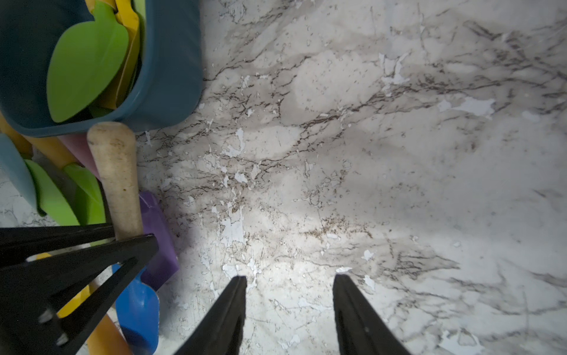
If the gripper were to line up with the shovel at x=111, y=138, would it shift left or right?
left
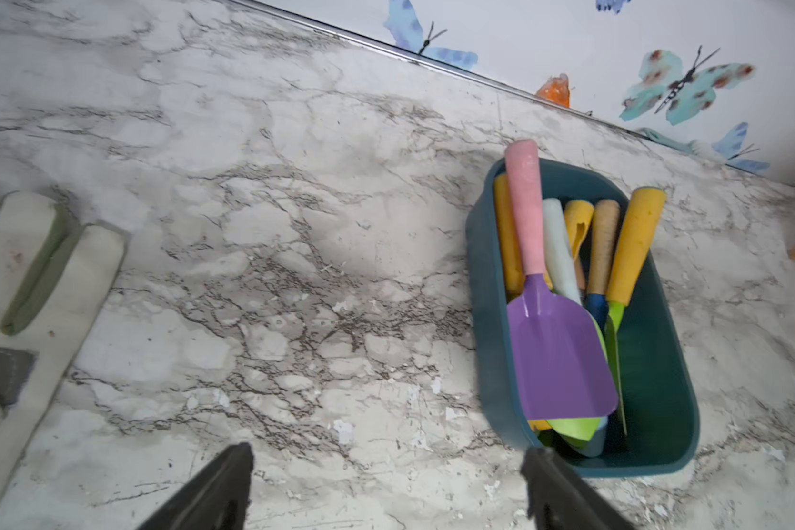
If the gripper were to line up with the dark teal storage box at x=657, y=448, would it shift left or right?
right
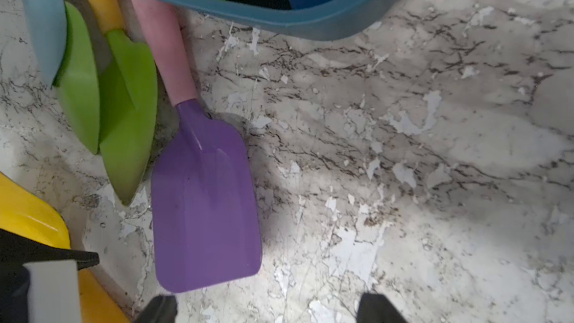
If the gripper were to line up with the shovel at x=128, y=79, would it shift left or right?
left
